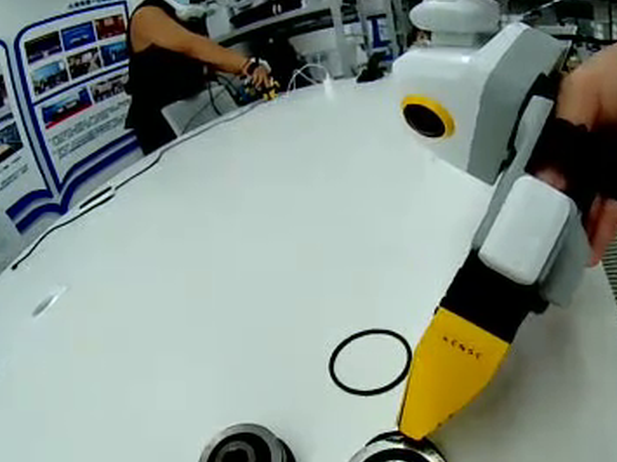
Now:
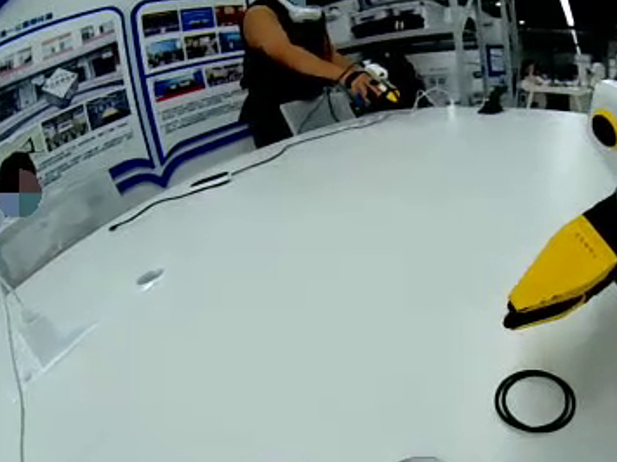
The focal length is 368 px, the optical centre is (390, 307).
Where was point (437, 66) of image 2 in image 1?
[317, 45]
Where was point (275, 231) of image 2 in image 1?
[147, 235]
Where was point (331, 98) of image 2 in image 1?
[212, 92]
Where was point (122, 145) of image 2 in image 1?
[18, 180]
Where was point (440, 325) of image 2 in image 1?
[280, 291]
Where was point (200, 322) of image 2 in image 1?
[82, 335]
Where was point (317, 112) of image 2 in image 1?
[201, 108]
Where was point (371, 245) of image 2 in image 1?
[227, 228]
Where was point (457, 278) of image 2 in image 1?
[302, 242]
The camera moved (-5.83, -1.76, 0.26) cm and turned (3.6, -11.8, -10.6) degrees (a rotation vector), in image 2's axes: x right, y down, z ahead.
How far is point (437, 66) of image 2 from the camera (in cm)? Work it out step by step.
Same point in image 1: (317, 45)
Lens distortion: too large to triangulate
Depth by eye ≈ 283.7 cm
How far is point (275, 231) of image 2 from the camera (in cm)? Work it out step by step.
Same point in image 1: (147, 235)
Lens distortion: too large to triangulate
Depth by eye ≈ 45.9 cm
